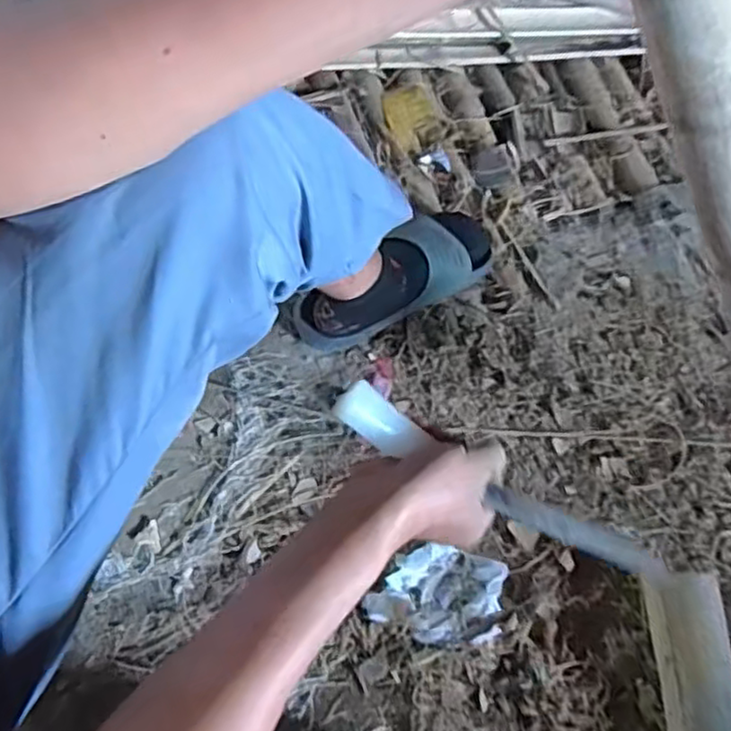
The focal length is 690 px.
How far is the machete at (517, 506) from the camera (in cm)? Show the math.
Endpoints: (345, 390), (657, 577)
True size ≈ 28.8 cm
Size in pixels = √((657 − 345)² + (577 − 390)²) = 364 px
Distance from the camera = focal length × true size ÷ size in pixels = 690 × 28.8 ÷ 364 = 54.6 cm
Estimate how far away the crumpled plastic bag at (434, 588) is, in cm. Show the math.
Endpoints: (361, 601), (502, 601)
True size ≈ 15.3 cm
Size in pixels = 502 − 361 = 141 px
Distance from the camera = focal length × true size ÷ size in pixels = 690 × 15.3 ÷ 141 = 74.9 cm
